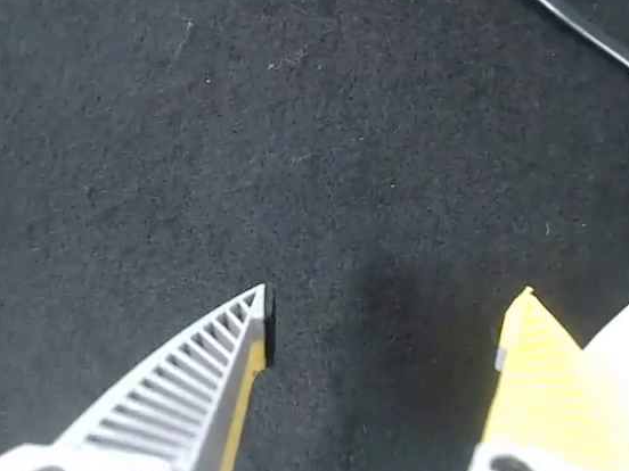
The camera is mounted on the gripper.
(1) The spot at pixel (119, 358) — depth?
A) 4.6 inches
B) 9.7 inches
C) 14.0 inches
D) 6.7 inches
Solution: D)
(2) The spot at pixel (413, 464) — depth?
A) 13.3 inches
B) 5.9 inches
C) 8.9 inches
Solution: B)
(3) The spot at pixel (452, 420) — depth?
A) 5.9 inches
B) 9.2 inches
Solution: A)
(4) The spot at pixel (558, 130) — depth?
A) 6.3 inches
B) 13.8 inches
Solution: A)
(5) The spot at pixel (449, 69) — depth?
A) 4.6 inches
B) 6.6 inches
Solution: B)
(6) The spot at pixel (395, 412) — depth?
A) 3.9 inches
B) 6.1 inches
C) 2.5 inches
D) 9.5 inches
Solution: B)
